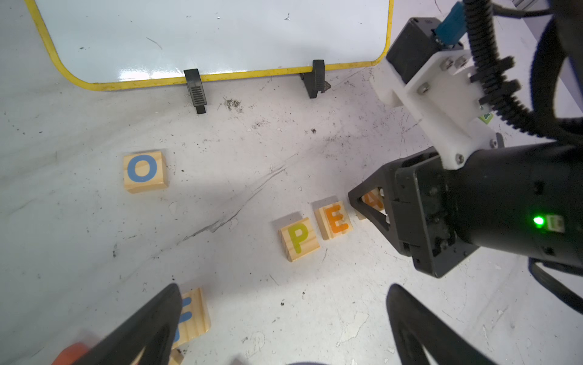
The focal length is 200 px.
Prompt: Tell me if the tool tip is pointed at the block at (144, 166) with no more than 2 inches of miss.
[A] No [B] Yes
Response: A

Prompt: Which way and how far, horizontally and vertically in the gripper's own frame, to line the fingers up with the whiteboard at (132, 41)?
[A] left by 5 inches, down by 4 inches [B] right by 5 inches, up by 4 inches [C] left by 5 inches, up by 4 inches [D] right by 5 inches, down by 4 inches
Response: C

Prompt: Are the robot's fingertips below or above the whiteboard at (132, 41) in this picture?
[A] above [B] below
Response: B

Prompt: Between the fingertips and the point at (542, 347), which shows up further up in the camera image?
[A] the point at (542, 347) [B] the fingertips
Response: B

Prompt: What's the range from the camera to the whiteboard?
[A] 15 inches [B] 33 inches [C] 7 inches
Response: C

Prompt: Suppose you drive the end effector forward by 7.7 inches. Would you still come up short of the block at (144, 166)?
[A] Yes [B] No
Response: B

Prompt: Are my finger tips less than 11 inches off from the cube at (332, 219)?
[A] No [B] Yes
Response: B

